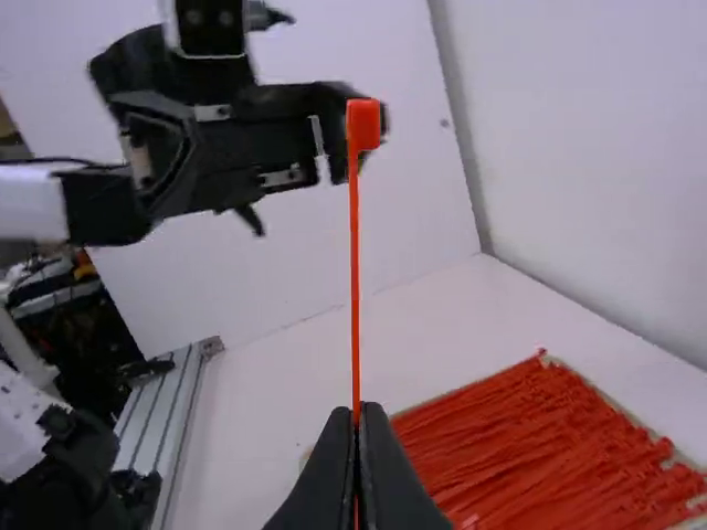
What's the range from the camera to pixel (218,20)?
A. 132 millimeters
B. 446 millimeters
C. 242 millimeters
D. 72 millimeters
C. 242 millimeters
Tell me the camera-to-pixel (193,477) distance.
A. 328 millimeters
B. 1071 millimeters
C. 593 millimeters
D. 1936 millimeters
C. 593 millimeters
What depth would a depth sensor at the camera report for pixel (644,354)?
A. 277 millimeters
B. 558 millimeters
B. 558 millimeters
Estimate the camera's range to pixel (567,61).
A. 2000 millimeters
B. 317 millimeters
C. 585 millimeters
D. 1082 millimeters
C. 585 millimeters
